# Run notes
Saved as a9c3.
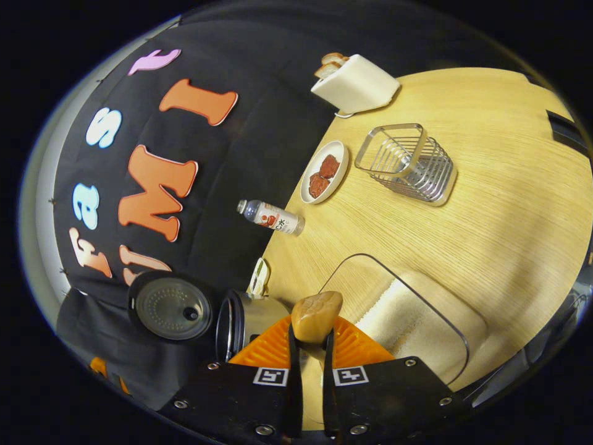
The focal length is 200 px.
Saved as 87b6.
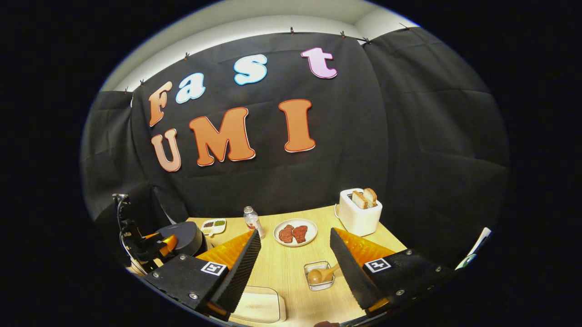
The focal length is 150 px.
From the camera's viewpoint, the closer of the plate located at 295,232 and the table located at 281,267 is the table.
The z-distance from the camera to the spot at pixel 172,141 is 67.6 cm.
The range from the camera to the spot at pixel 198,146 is 68.6 cm.
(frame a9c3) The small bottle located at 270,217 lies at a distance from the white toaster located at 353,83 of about 41.1 cm.
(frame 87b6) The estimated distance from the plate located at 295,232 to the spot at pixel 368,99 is 88.9 cm.
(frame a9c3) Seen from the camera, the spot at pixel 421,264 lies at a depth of 20.2 cm.
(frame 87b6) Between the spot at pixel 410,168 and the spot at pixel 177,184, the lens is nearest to the spot at pixel 410,168.
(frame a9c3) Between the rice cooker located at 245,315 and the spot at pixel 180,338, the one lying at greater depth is the spot at pixel 180,338.
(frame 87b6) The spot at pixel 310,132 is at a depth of 71.8 cm.
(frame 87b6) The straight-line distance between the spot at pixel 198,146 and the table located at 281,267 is 77.4 cm.
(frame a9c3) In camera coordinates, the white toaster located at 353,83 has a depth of 30.6 cm.
